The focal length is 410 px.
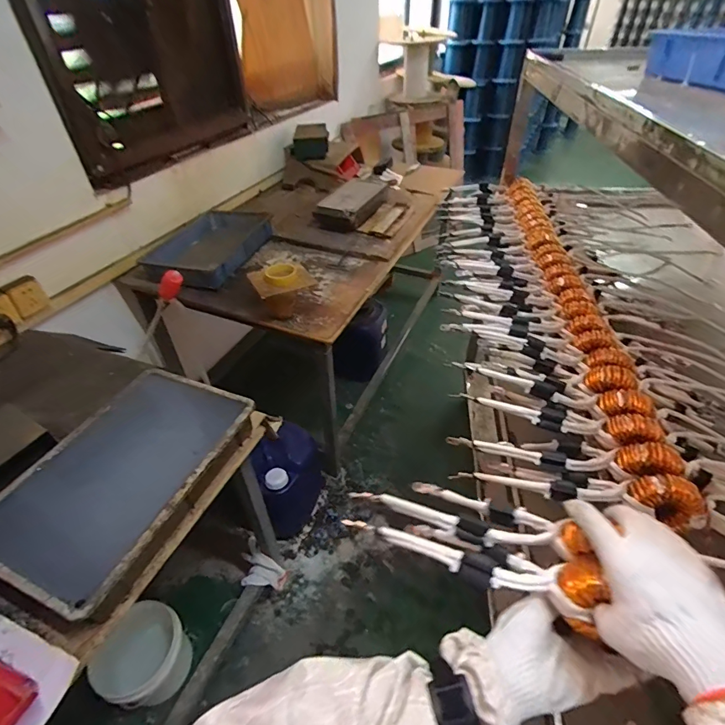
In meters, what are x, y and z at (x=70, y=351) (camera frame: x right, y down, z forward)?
(-0.800, -0.030, 1.135)

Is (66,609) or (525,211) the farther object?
(525,211)

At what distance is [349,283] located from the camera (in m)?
1.409

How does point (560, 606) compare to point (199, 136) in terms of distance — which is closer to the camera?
point (560, 606)

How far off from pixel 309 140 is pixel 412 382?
4.974ft

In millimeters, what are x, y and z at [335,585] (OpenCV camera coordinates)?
(-94, 780, 1445)

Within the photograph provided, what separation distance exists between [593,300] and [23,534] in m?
1.170

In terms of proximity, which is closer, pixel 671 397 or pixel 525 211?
pixel 671 397

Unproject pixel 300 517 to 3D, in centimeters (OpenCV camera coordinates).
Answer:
(-25.3, 63.8, 170.0)

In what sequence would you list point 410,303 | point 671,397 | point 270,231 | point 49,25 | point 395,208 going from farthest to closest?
point 410,303
point 395,208
point 270,231
point 49,25
point 671,397

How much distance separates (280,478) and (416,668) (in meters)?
1.045

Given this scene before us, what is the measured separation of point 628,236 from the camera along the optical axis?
1.154m

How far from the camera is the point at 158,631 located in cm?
116.2

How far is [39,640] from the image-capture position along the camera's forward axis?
61.4 cm

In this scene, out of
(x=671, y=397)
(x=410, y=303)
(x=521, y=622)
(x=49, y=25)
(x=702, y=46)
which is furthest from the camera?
(x=410, y=303)

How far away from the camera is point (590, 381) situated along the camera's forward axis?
0.679m

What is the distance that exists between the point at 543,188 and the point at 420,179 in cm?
113.6

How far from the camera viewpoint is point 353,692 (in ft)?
1.101

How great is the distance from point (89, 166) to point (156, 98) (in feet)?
2.187

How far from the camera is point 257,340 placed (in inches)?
87.35

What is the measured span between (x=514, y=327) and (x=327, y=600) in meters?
1.157

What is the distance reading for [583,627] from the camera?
38.2cm

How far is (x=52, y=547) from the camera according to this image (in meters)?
0.787
